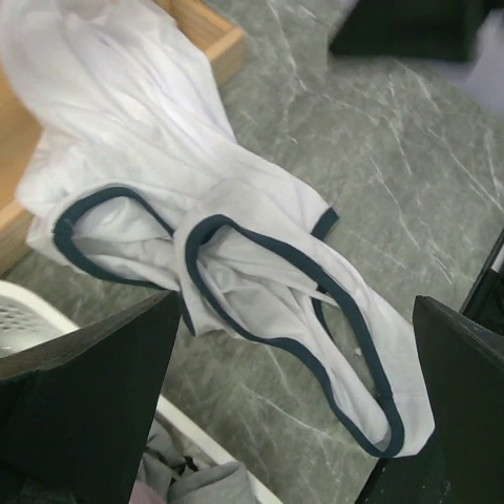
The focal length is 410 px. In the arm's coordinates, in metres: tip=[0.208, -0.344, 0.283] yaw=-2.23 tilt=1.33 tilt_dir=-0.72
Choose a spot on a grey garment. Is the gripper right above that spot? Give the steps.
Grey garment: at (164, 471)
Where the gripper would land: (235, 392)
Offset right in the picture ~ -0.049 m
Offset up in the picture ~ -0.063 m
Picture right, in the arm's axes = (cos(yaw), sin(yaw)) = (cos(-2.23), sin(-2.23)) = (-0.612, -0.790)
Picture up, in the arm's axes = (-sin(yaw), cos(yaw)) = (0.790, -0.612)
Move = offset right * picture right + offset up * picture up = -0.049 * (-0.612, -0.790) + (-0.063) * (0.790, -0.612) = (-0.020, 0.077) m
Target = tip + move = (0.208, -0.344) + (-0.020, 0.077) = (0.188, -0.267) m
Distance to move = sqrt((-0.020)**2 + 0.077**2) = 0.080 m
Lined up (within 0.02 m)? 0.080 >= 0.02, so no
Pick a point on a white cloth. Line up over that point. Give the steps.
White cloth: at (143, 193)
Where the gripper would land: (235, 392)
Offset right in the picture ~ -0.108 m
Offset up in the picture ~ 0.173 m
Picture right, in the arm's axes = (cos(yaw), sin(yaw)) = (cos(-2.23), sin(-2.23)) = (-0.612, -0.790)
Picture up, in the arm's axes = (-sin(yaw), cos(yaw)) = (0.790, -0.612)
Move = offset right * picture right + offset up * picture up = -0.108 * (-0.612, -0.790) + 0.173 * (0.790, -0.612) = (0.203, -0.021) m
Target = tip + move = (0.208, -0.344) + (0.203, -0.021) = (0.411, -0.365) m
Distance to move = sqrt(0.203**2 + (-0.021)**2) = 0.204 m
Lined up before moving (within 0.02 m)? 0.204 >= 0.02, so no
